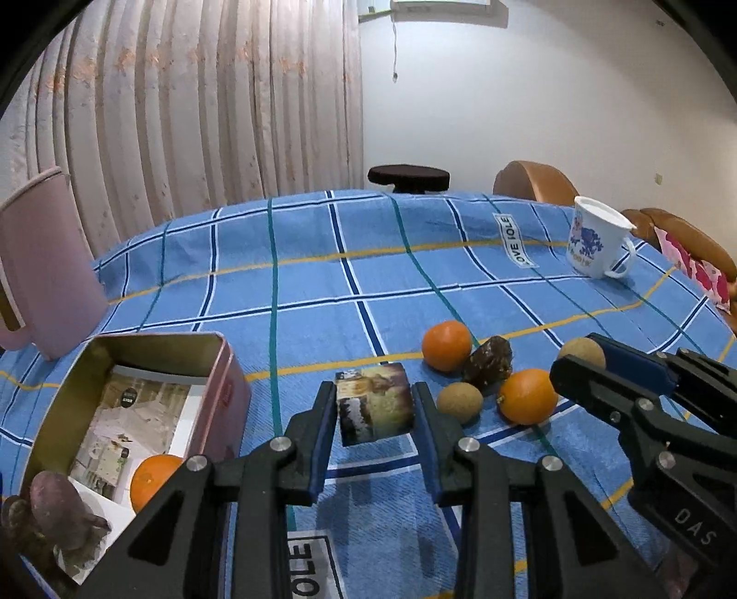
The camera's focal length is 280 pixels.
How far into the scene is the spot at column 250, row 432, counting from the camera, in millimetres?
153 mm.
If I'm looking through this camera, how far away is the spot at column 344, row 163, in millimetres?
2030 mm.
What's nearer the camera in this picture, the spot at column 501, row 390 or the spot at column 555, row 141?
The spot at column 501, row 390.
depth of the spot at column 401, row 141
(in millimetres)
2167 mm.
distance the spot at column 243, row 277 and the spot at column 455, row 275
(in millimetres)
235 mm.
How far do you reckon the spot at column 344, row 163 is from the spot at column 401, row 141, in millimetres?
609 mm.
